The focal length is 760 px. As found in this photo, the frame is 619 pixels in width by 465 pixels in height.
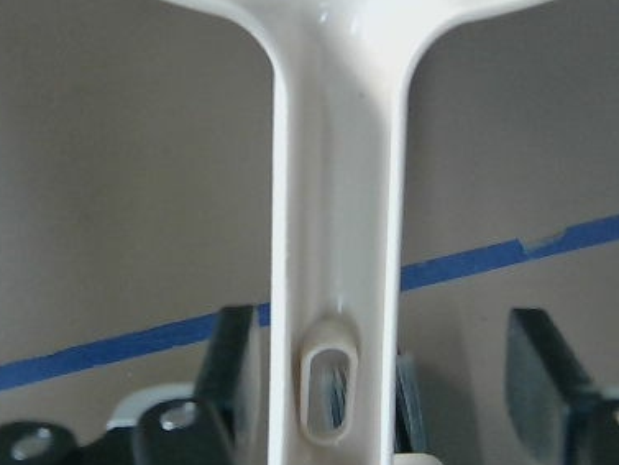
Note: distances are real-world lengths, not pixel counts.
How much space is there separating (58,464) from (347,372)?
9.8 centimetres

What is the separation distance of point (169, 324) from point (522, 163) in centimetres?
13.0

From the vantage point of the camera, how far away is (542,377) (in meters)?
0.122

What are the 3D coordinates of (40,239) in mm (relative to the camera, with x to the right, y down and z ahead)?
(-86, 2, 244)

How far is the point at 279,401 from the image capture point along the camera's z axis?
18.5 cm

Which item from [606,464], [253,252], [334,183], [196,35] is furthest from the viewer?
[253,252]

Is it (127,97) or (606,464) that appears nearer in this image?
(606,464)

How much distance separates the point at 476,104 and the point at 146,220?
113 millimetres

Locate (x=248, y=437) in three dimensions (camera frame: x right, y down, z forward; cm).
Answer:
(-0.9, 3.2, 12.1)

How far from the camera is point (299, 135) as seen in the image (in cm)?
18.0

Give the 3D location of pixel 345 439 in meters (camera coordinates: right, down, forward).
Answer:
(0.009, 0.050, 0.189)

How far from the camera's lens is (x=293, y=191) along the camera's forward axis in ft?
0.594

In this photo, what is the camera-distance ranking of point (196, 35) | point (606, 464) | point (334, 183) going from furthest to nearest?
point (196, 35), point (334, 183), point (606, 464)

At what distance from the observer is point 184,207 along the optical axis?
24.5cm

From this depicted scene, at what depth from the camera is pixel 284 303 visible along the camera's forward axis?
183mm

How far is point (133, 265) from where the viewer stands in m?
0.251

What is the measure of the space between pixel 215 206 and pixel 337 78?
0.079 meters

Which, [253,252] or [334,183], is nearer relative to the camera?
[334,183]

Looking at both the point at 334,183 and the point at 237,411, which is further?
the point at 334,183

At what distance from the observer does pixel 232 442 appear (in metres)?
0.106

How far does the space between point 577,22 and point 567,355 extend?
15.1 centimetres

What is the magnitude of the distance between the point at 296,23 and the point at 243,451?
0.348 feet

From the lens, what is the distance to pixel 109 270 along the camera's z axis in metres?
0.250
